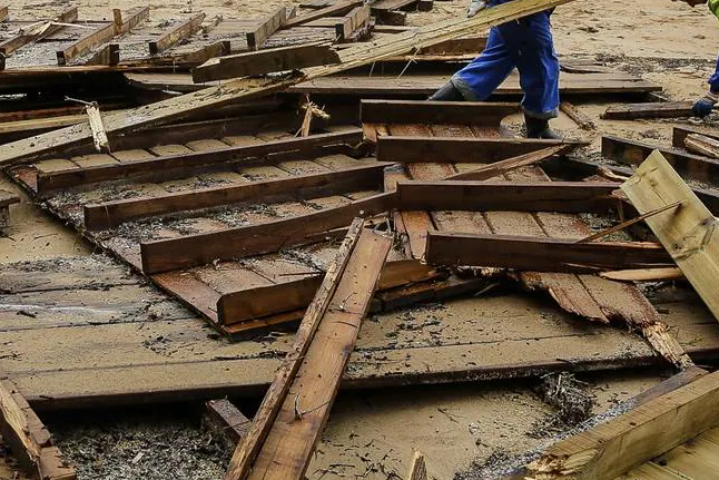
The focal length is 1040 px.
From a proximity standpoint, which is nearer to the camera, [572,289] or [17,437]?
[17,437]

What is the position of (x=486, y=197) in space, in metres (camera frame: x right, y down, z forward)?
(0.65, -0.22, 5.35)

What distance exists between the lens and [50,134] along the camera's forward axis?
597 cm

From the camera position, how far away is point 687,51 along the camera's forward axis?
979cm

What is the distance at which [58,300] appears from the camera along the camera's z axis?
172 inches

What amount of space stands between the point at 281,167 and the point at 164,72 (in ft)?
5.18

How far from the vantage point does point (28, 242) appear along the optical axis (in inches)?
210

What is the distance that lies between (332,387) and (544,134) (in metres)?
3.86

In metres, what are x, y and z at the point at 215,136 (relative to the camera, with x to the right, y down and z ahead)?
(-0.91, -0.66, 6.54)

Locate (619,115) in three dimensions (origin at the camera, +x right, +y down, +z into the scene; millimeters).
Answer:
(1893, -913, 7607)

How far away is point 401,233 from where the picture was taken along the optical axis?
5.01 m

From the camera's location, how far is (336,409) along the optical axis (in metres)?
3.93

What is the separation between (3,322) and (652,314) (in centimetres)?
265

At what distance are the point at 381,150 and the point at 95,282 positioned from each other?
2.07 m

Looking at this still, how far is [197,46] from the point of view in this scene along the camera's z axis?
7946 millimetres

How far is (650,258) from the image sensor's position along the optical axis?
4.81 m

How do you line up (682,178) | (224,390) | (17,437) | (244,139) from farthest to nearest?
(244,139), (682,178), (224,390), (17,437)

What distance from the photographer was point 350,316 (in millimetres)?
3855

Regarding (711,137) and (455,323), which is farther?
(711,137)

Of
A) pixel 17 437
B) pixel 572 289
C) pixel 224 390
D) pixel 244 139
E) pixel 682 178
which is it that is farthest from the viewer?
pixel 244 139

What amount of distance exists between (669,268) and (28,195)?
348cm

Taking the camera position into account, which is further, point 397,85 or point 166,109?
point 397,85

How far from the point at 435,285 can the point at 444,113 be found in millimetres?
2398
